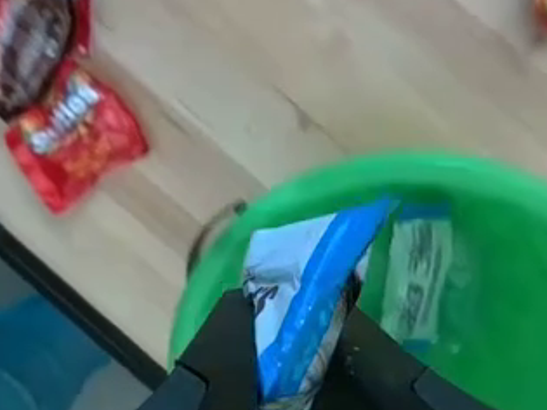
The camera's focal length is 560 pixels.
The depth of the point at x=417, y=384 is 7.0 cm.
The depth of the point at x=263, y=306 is 8.9 cm.
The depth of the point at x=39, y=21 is 31.4 cm.
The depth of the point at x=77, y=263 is 36.1 cm.
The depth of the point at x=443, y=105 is 29.1 cm.
